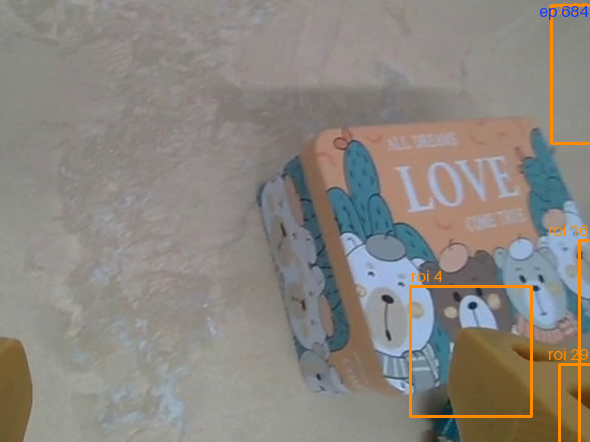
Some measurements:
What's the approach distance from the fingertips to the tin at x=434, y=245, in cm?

15.9 cm.

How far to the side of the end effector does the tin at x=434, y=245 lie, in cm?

Right by 10.0 cm.

